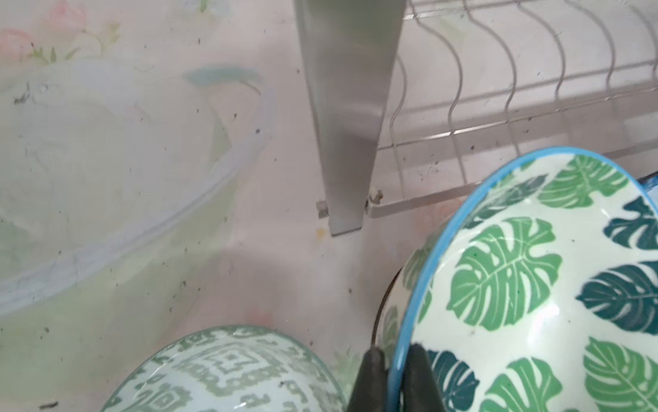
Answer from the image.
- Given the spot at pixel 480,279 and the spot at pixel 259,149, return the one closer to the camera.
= spot at pixel 480,279
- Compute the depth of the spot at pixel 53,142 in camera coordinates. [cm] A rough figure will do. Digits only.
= 29
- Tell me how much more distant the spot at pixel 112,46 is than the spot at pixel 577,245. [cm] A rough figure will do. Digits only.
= 16
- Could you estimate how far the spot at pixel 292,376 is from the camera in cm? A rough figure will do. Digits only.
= 23
